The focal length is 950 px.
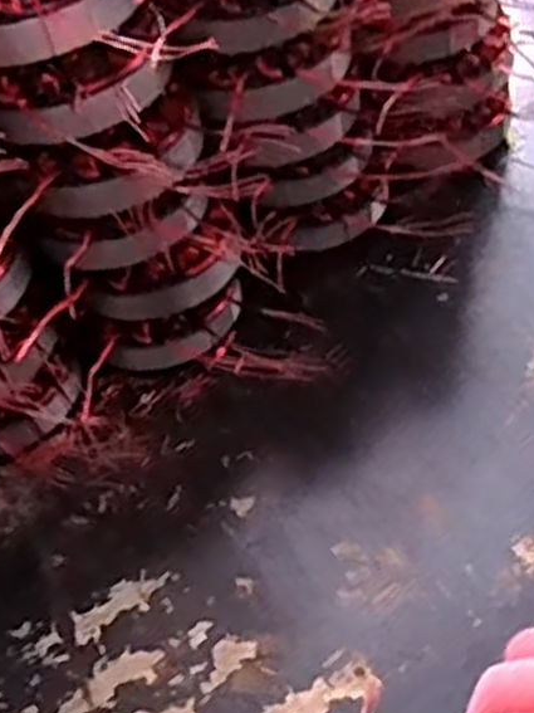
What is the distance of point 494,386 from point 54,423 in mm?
207

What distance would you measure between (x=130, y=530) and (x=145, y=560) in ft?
0.059

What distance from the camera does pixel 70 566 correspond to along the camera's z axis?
0.413 meters

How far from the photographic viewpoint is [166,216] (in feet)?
1.394

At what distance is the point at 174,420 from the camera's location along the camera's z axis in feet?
1.502

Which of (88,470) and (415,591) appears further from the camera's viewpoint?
(88,470)

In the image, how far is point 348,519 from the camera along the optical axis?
0.415 m

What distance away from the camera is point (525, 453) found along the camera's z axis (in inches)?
16.75

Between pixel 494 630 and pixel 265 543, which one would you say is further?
pixel 265 543

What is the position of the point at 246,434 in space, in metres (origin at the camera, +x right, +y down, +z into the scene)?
(-0.010, 0.037, 0.448)

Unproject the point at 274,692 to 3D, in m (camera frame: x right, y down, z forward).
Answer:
(0.003, 0.132, 0.363)

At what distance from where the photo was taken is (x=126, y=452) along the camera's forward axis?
0.449m

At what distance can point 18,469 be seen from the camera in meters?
0.451

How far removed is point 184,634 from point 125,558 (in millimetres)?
48

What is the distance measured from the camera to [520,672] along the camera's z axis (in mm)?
277

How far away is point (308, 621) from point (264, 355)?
0.478 feet

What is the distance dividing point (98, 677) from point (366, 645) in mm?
108

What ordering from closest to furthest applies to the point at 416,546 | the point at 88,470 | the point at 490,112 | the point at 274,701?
the point at 274,701 < the point at 416,546 < the point at 88,470 < the point at 490,112

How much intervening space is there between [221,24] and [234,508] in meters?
0.206

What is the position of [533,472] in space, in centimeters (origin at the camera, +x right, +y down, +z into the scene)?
(11.9, 5.2, 41.7)

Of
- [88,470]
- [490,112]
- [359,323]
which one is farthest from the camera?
[490,112]

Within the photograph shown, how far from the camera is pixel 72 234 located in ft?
1.373
